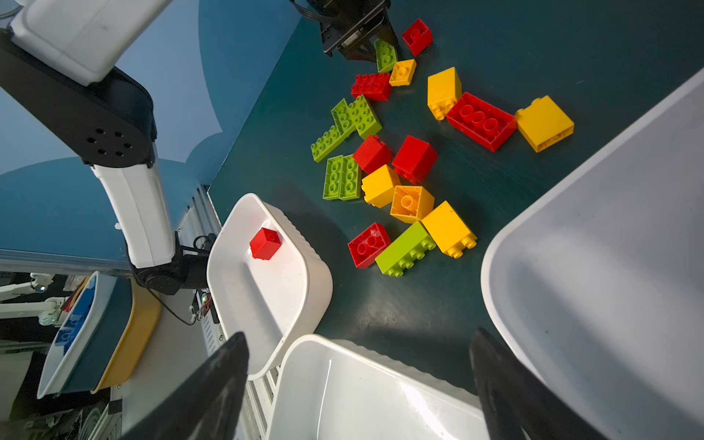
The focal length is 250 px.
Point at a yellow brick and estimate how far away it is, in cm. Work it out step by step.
Location: (546, 125)
Edge pixels: (531, 103), (556, 142)
Size in pixels = sqrt((556 - 531)^2 + (142 - 103)^2) = 46 px
Real size: about 4.1 cm
Depth = focal length * real size / size in pixels = 250 * 4.1 / 46 = 22.3 cm
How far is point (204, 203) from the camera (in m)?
0.67
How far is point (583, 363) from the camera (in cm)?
18.2
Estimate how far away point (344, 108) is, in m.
0.41
